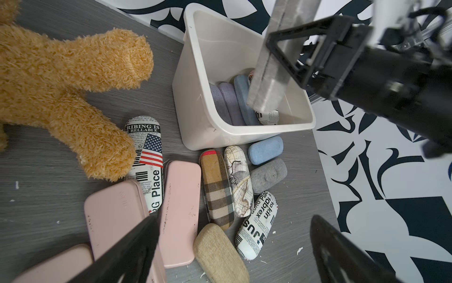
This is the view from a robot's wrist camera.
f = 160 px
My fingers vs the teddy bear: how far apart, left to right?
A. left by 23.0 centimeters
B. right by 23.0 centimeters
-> A
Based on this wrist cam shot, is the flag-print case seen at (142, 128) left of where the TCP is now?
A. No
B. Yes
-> B
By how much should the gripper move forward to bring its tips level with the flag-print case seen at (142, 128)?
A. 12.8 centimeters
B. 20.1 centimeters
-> B
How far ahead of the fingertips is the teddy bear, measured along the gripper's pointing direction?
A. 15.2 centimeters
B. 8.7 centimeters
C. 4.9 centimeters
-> A
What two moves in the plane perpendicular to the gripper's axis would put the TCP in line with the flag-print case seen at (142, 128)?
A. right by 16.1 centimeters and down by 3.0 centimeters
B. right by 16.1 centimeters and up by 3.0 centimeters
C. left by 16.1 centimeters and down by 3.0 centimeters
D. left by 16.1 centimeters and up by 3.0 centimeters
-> C
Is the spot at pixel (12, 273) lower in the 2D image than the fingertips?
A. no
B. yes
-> B
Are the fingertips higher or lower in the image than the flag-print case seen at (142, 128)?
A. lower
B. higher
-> A
